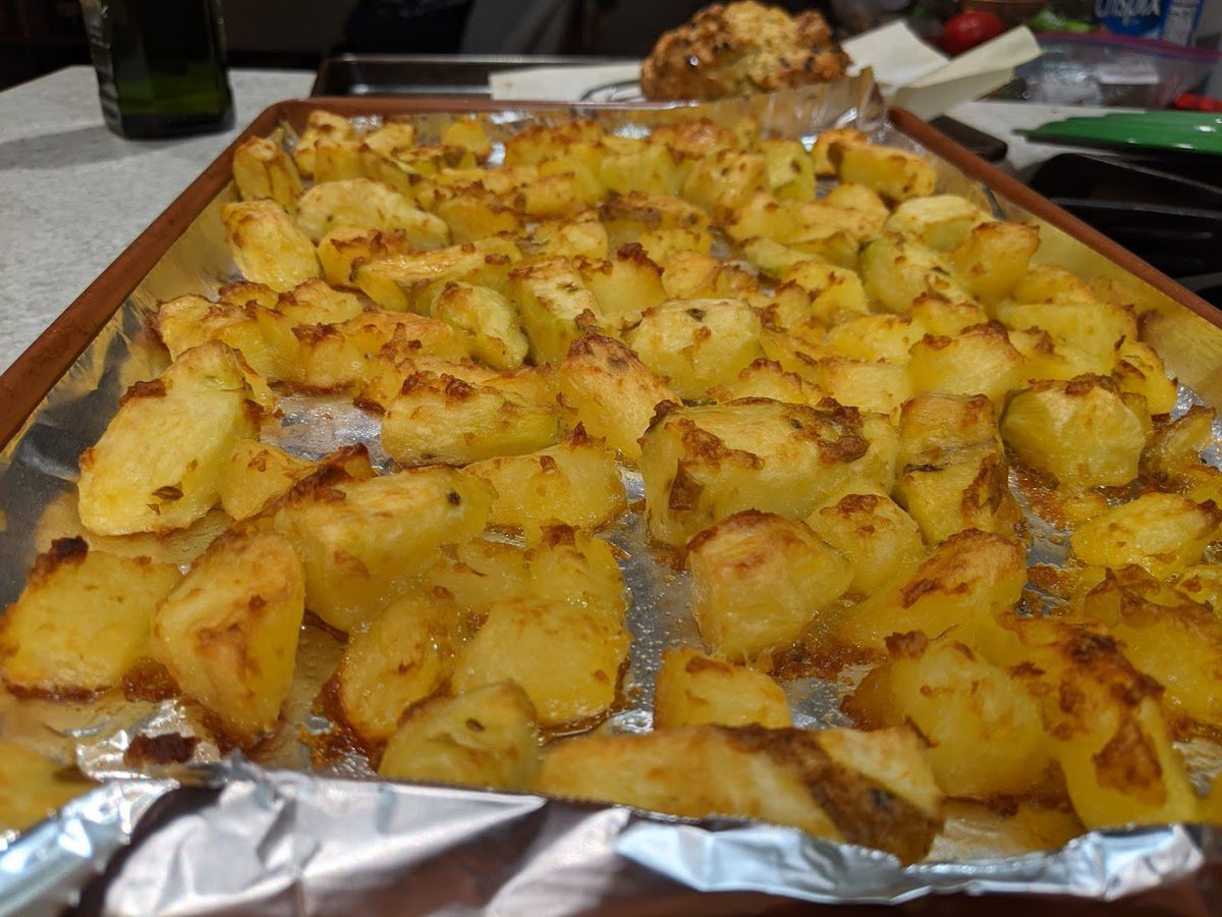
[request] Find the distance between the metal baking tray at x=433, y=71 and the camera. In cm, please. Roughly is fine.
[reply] Its depth is about 108 cm.
